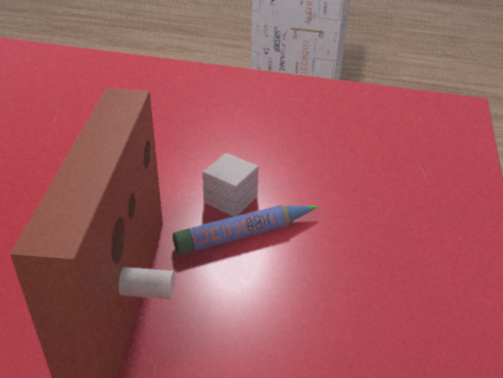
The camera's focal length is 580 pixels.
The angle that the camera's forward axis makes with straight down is 51 deg.
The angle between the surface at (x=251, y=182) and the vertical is 0 deg.
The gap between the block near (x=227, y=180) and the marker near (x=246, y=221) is 1.1cm.
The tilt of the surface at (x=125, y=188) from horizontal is 89 deg.
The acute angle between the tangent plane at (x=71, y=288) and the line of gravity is 0 deg.
